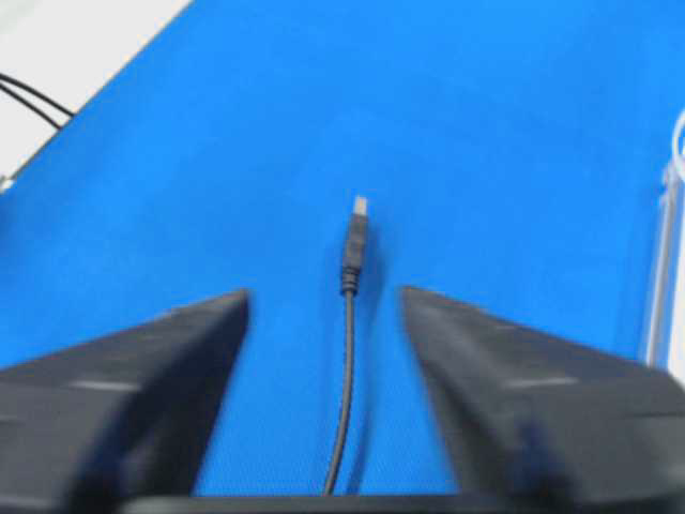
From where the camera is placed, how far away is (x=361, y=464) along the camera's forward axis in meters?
0.227

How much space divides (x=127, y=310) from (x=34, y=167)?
0.091 metres

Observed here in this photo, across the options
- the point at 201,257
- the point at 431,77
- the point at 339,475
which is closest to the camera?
the point at 339,475

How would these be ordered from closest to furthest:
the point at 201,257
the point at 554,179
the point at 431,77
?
1. the point at 201,257
2. the point at 554,179
3. the point at 431,77

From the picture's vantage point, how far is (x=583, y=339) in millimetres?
260

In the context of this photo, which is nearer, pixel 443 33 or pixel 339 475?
pixel 339 475

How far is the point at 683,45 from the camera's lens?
38.0 centimetres

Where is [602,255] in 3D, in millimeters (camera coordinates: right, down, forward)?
(108, -5, 286)

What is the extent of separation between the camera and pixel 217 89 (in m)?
0.341

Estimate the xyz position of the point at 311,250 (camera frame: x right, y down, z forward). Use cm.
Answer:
(-1.0, -0.7, 28.1)

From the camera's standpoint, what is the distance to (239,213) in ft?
0.956

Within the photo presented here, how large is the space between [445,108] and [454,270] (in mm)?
100

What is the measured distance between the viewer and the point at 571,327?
0.863 ft

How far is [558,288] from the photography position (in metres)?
0.274

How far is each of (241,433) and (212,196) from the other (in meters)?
0.109

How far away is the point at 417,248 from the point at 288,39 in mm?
153

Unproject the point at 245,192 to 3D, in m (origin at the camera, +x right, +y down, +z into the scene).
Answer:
(-0.040, -0.032, 0.299)

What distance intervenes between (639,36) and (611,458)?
373mm

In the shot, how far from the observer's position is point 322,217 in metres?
0.292

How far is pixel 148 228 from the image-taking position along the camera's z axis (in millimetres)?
284

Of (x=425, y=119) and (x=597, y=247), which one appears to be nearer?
(x=597, y=247)

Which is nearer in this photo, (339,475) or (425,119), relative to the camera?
(339,475)

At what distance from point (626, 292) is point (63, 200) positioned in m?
0.233
